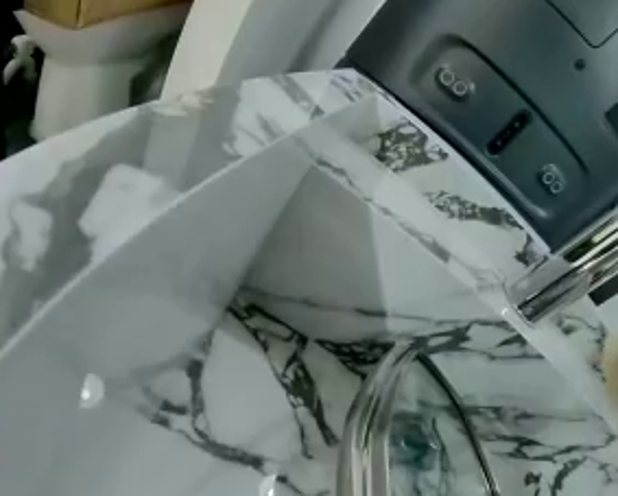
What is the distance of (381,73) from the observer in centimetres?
55.7

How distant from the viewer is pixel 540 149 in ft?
1.65

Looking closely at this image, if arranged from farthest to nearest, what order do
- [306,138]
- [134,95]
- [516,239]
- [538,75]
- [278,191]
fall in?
[134,95] → [538,75] → [516,239] → [278,191] → [306,138]

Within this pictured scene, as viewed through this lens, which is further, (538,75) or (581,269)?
(538,75)

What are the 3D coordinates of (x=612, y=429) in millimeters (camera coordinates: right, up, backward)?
(307, -159, -214)

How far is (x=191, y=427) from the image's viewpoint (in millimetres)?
183

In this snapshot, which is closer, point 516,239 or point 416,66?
point 516,239

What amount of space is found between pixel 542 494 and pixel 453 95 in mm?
594

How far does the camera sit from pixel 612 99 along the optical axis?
1.392 ft

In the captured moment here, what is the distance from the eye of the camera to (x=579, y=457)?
0.790ft

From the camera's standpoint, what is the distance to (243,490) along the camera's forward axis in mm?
165

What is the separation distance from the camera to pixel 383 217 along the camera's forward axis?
0.21 meters

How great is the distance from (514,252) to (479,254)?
0.117ft

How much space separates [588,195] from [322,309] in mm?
573

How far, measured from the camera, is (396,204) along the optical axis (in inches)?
9.11

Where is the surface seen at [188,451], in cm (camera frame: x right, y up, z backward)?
(-7.8, -11.7, -17.1)

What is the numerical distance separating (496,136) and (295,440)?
556mm

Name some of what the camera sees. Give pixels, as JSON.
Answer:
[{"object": "glass pot lid", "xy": [367, 438]}]
